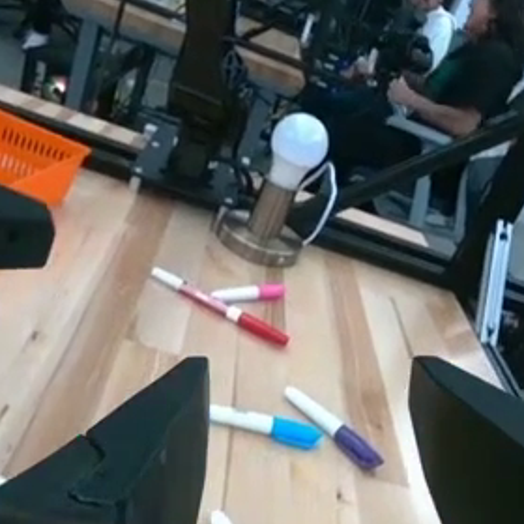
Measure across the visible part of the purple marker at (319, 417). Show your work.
Physical size ~ 8.7 cm
Opposite edges: (286, 388), (377, 466)
Size in the image = sqrt((377 - 286)**2 + (466 - 388)**2) = 120 px
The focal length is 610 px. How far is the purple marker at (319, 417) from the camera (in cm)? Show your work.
Depth = focal length * physical size / size in the image = 610 * 8.7 / 120 = 44.2 cm
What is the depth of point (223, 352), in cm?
48.3
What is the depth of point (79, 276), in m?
0.506
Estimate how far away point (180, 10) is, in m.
1.978
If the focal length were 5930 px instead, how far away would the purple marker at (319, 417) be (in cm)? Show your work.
Depth = focal length * physical size / size in the image = 5930 * 8.7 / 120 = 429.9 cm
